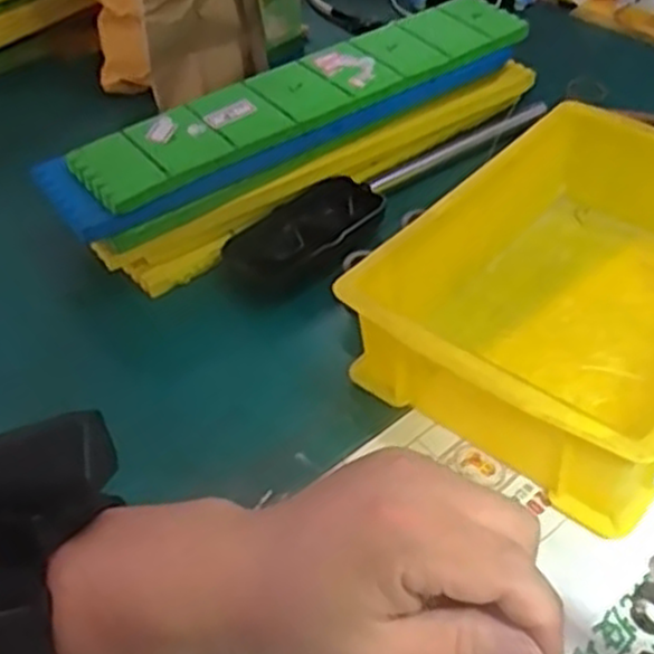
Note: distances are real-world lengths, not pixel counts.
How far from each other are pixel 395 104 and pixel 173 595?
38.2 centimetres

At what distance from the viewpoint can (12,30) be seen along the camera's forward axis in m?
0.743

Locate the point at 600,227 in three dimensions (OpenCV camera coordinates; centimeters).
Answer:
(18.3, -6.7, 55.4)

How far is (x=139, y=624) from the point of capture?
0.317m

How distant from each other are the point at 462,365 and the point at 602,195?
229 mm

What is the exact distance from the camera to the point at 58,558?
0.332m

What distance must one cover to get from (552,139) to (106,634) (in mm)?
382

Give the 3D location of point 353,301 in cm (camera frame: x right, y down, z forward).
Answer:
(1.4, -1.3, 43.1)

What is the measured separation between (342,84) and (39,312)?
9.72 inches

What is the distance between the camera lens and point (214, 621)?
31.0 cm

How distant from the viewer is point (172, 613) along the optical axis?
1.027 feet

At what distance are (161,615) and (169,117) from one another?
340 mm

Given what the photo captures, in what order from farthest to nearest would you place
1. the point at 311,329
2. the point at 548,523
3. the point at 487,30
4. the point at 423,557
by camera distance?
the point at 487,30
the point at 311,329
the point at 548,523
the point at 423,557

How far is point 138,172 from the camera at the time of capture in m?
0.505

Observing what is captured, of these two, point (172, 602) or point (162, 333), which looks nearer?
point (172, 602)

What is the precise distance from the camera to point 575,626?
1.225 feet

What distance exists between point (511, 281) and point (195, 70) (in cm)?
28.8

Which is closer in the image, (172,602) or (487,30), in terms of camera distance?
(172,602)

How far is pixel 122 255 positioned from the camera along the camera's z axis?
52.0cm

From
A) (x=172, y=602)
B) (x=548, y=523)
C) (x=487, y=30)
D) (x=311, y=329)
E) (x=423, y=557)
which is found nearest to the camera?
(x=423, y=557)

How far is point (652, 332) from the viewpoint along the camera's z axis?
0.477m

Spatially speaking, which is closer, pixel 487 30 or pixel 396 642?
pixel 396 642

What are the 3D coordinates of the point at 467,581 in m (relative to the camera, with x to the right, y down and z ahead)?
(0.047, 0.085, 0.284)
